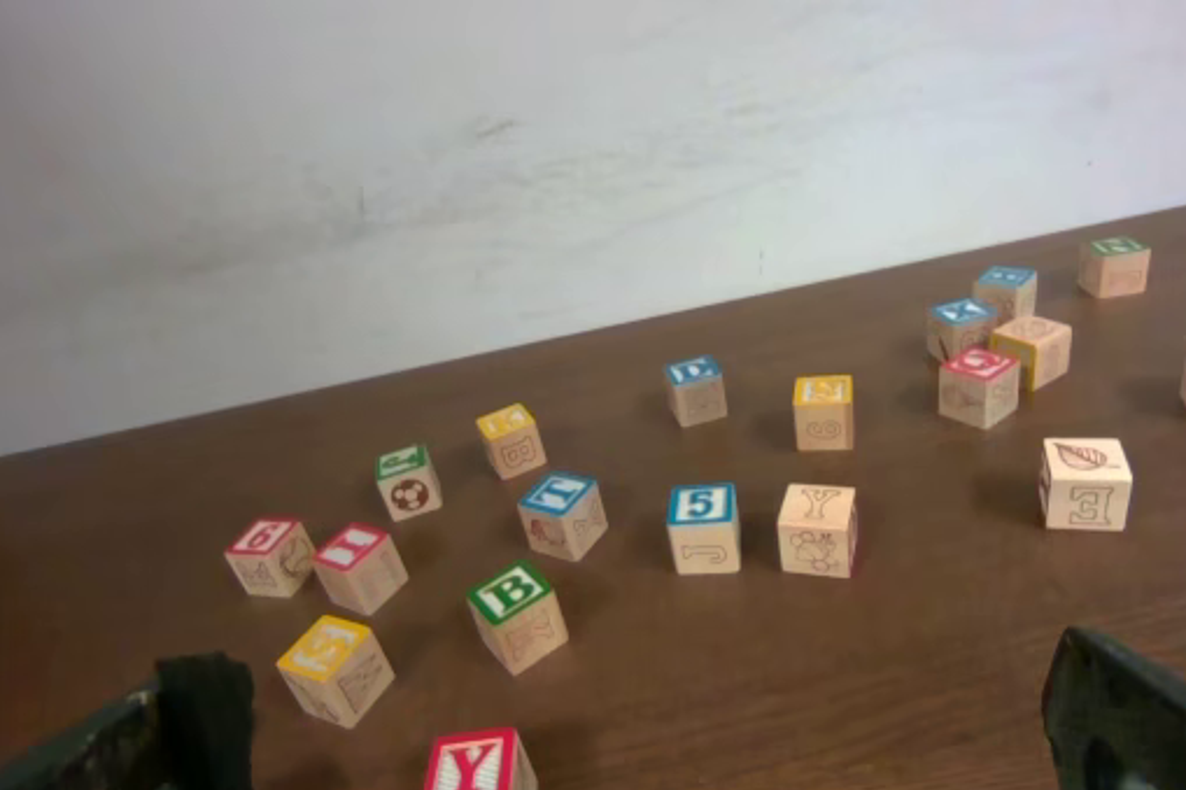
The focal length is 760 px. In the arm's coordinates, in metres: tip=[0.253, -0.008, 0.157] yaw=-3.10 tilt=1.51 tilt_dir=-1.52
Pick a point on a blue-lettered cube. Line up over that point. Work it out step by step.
Blue-lettered cube: at (704, 504)
Going straight down, the gripper lands: below the picture
Offset right in the picture ≈ 0.012 m
Offset up in the picture ≈ 0.219 m
Picture right, in the arm's axes = (cos(yaw), sin(yaw)) = (cos(-3.10), sin(-3.10)) = (-0.999, -0.042)
Picture up, in the arm's axes = (-sin(yaw), cos(yaw)) = (0.042, -0.999)
Move = offset right × picture right + offset up × picture up = 0.012 × (-0.999, -0.042) + 0.219 × (0.042, -0.999) = (-0.003, -0.219) m
Goal = tip + move = (0.253, -0.008) + (-0.003, -0.219) = (0.250, -0.227) m
Length of the move = √((-0.003)² + (-0.219)²) = 0.219 m
Lined up before the move (within 0.02 m)? 0.219 ≥ 0.02, so no
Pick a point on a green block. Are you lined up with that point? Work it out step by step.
Green block: at (518, 586)
Going straight down, the gripper lands: below the picture
Offset right in the picture ≈ -0.073 m
Offset up in the picture ≈ 0.181 m
Picture right, in the arm's axes = (cos(yaw), sin(yaw)) = (cos(-3.10), sin(-3.10)) = (-0.999, -0.042)
Picture up, in the arm's axes = (-sin(yaw), cos(yaw)) = (0.042, -0.999)
Move = offset right × picture right + offset up × picture up = -0.073 × (-0.999, -0.042) + 0.181 × (0.042, -0.999) = (0.081, -0.178) m
Goal = tip + move = (0.253, -0.008) + (0.081, -0.178) = (0.334, -0.186) m
Length of the move = √(0.081² + (-0.178)²) = 0.196 m
Lined up (within 0.02 m)? 0.196 ≥ 0.02, so no
